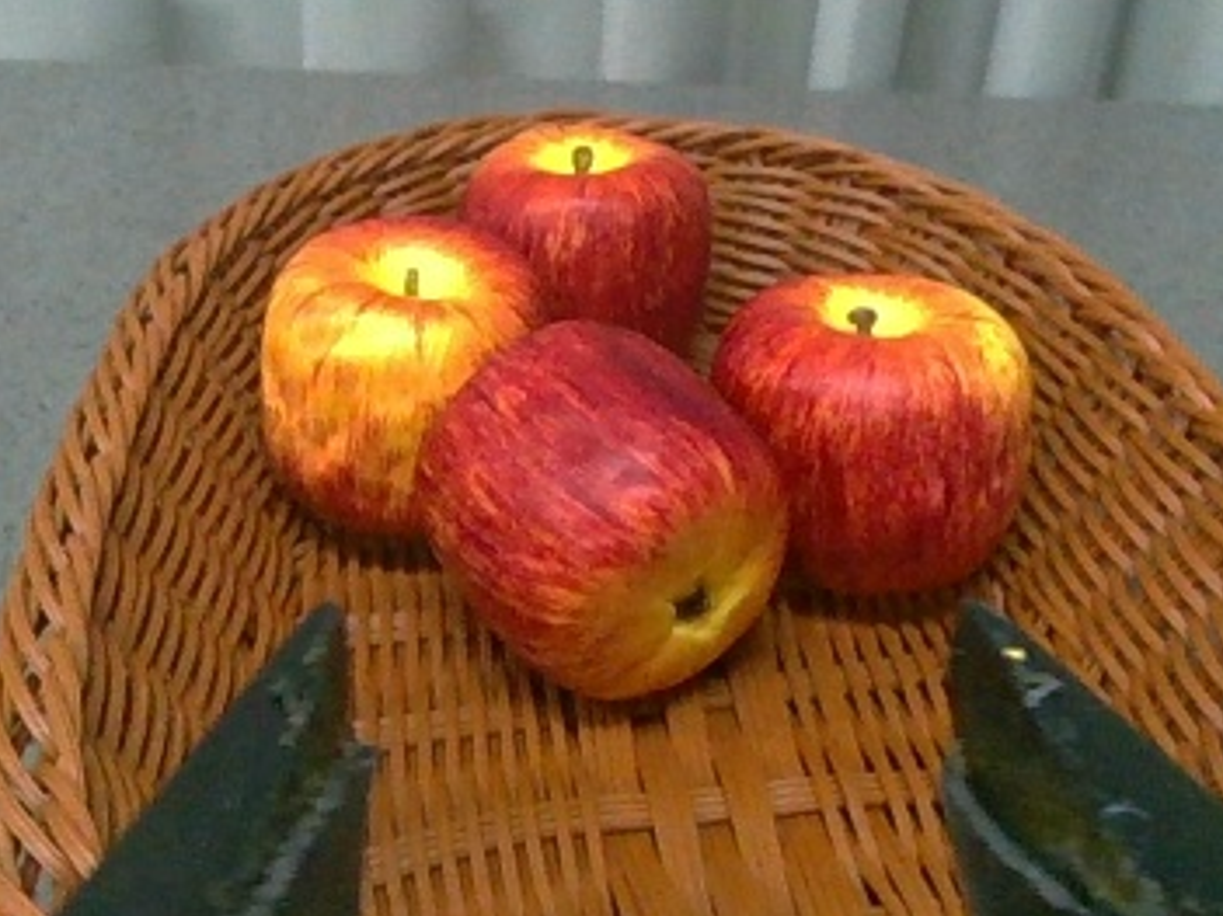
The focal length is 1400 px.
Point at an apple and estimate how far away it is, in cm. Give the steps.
Location: (608, 499)
Edges: (472, 380), (734, 641)
Apparent size = √((734 − 472)² + (641 − 380)²) = 370 px
Real size ≈ 7.3 cm
Depth = focal length × real size ÷ apparent size = 1400 × 7.3 ÷ 370 = 27.6 cm
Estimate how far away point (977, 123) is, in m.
0.620
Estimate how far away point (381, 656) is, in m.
0.302
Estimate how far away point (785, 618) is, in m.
0.313
